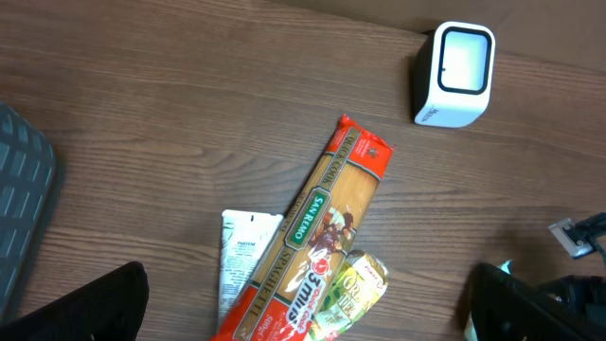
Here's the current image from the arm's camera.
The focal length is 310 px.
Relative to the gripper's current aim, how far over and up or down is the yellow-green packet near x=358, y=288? right 2.4 inches; down 7.7 inches
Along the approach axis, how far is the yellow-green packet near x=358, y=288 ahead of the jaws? 7.1 inches
